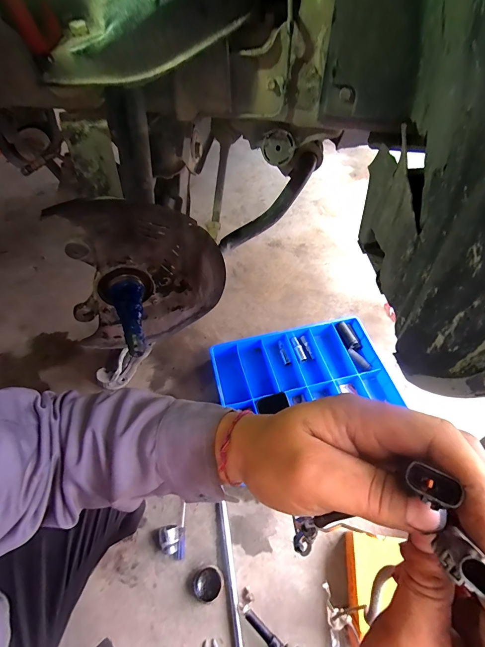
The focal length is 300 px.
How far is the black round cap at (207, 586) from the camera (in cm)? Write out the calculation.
Opposite edges: (208, 565), (208, 603)
True size ~ 7.4 cm
Size in the image = 603 - 565 = 38 px
Distance = focal length * true size / size in the image = 300 * 7.4 / 38 = 58.4 cm
